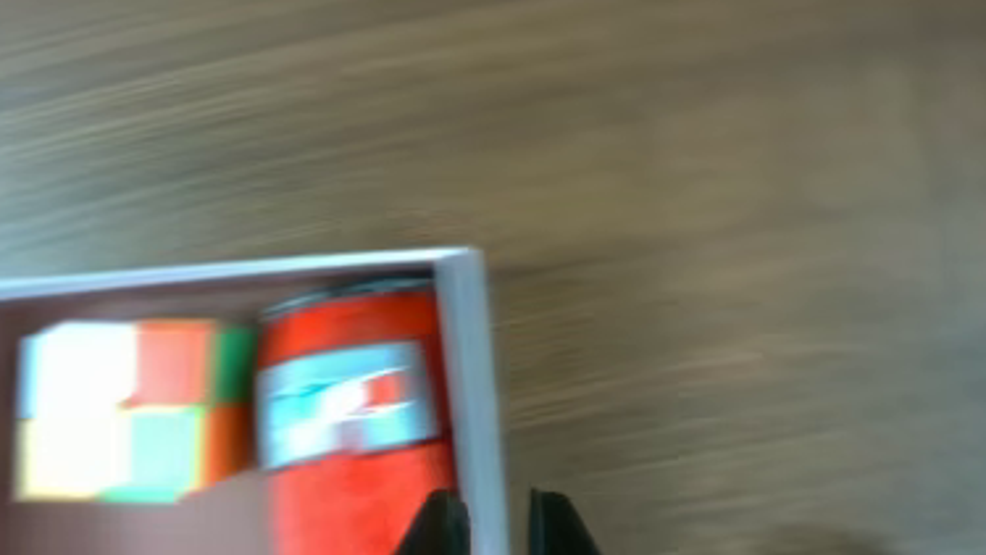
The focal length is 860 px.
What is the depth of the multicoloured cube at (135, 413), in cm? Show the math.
Physical span ≈ 5.1 cm
Endpoints: (135, 322), (135, 501)
Apparent span = 501 - 322 = 179 px
Distance = focal length · physical span / apparent span = 860 · 5.1 / 179 = 24.5 cm
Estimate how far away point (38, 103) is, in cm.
31.5
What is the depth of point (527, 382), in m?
0.302
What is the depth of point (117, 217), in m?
0.310
